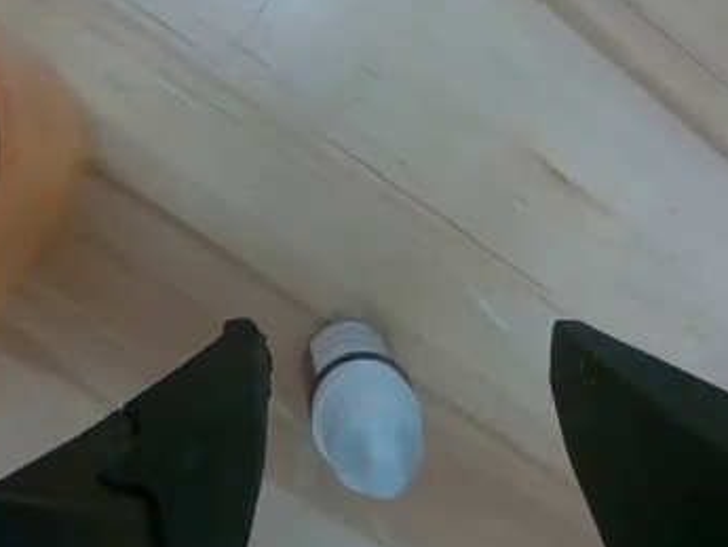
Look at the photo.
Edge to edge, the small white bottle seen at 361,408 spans 18 millimetres.
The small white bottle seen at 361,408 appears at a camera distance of 108 millimetres.
